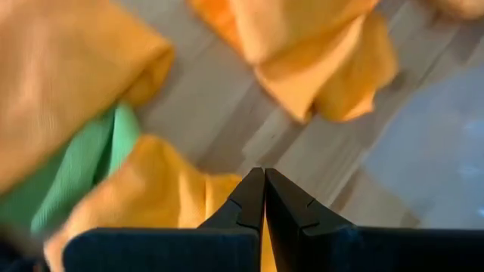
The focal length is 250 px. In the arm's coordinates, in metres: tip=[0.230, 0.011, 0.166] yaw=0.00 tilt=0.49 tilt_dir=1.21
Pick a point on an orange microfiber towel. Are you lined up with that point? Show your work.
Orange microfiber towel: pixel (313, 42)
Spot straight below the gripper: (224, 171)
Offset right in the picture ~ 0.105 m
Offset up in the picture ~ 0.155 m
Picture right, in the arm's axes = (cos(yaw), sin(yaw)) = (cos(0.00), sin(0.00)) = (1.000, 0.000)
Picture up, in the arm's axes = (-sin(yaw), cos(yaw)) = (0.000, 1.000)
Move = offset right * picture right + offset up * picture up = 0.105 * (1.000, 0.000) + 0.155 * (0.000, 1.000) = (0.105, 0.155) m
Goal = tip + move = (0.230, 0.011) + (0.105, 0.155) = (0.335, 0.166) m
Length of the move = sqrt(0.105**2 + 0.155**2) = 0.187 m
Lined up (within 0.02 m)? 0.187 >= 0.02, so no
